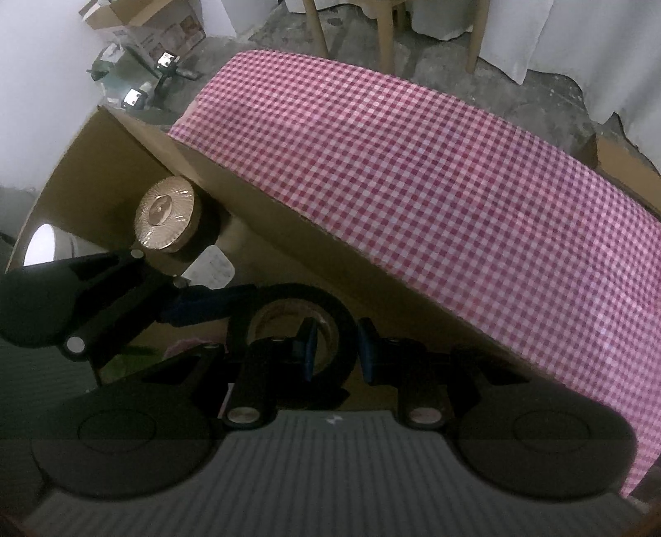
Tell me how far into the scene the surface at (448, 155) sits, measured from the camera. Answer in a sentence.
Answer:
Looking through the camera, the surface at (448, 155) is about 0.244m away.
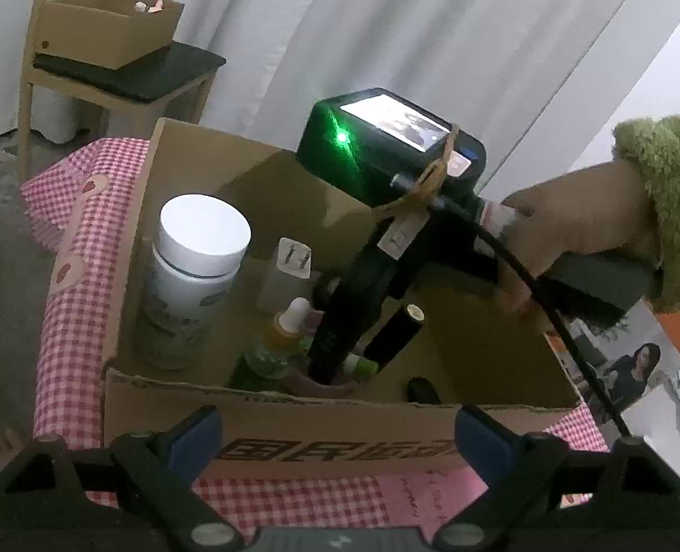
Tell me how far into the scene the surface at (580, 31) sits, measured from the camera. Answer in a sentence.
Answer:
Looking through the camera, the surface at (580, 31) is about 1.191m away.
